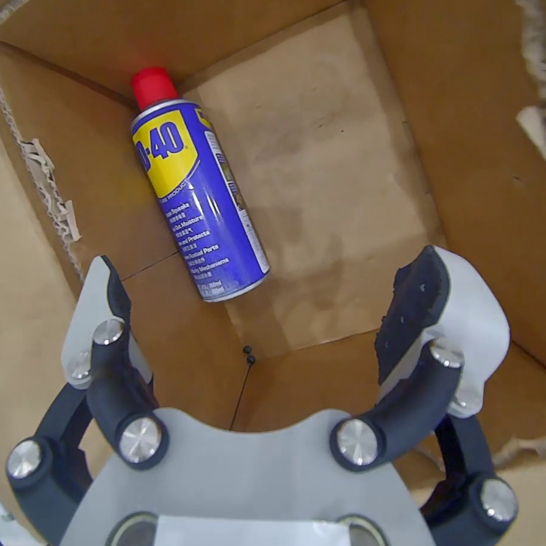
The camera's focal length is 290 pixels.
longest extent of the spray can at (194, 202) (centimeters):
20
the spray can at (194, 202) width (real) (centimeters):
6
the spray can at (194, 202) camera distance (centimeters):
22
